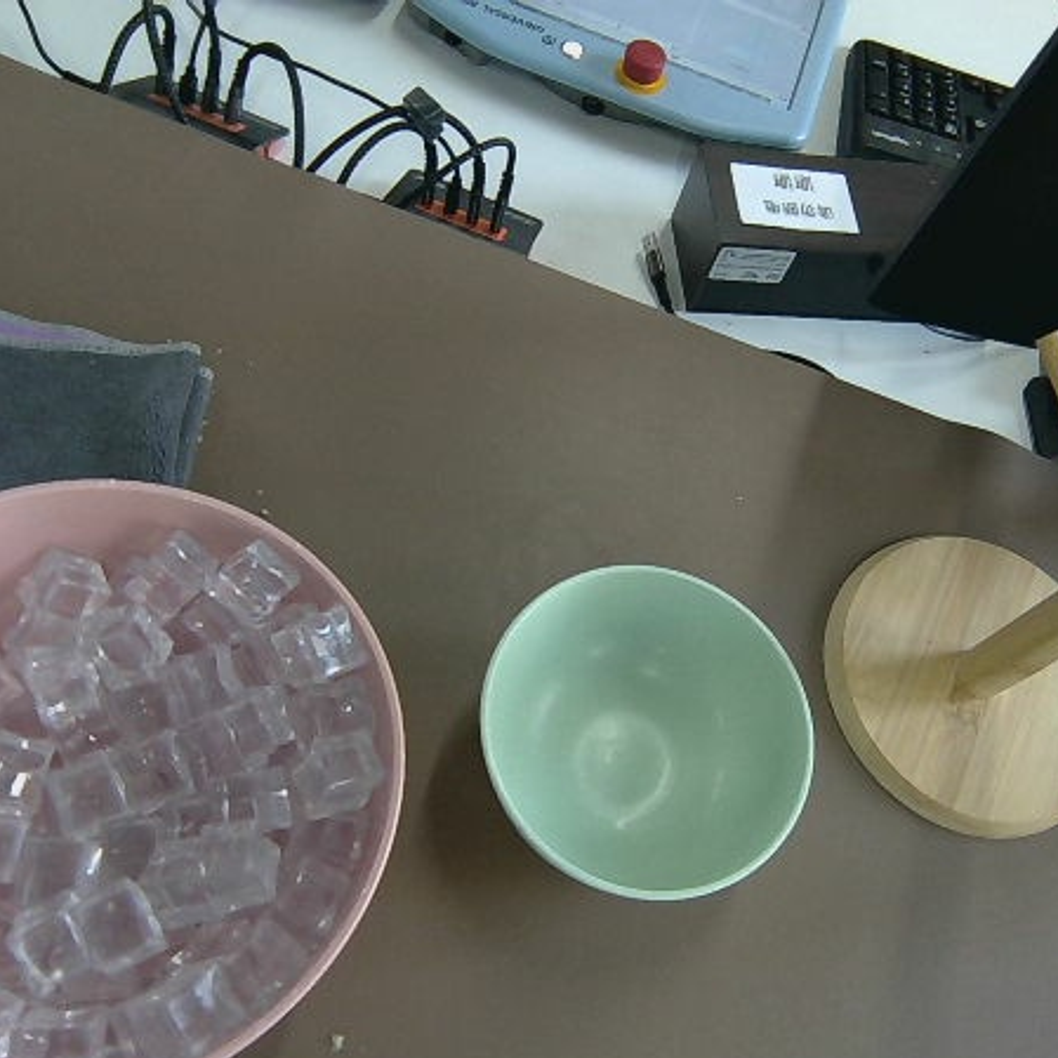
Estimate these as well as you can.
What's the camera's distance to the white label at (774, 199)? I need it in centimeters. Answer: roughly 68.9 cm
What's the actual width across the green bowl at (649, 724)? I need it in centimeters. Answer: roughly 13.2 cm
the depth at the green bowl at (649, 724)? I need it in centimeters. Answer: roughly 47.0 cm
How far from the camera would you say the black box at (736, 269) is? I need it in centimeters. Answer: roughly 69.1 cm
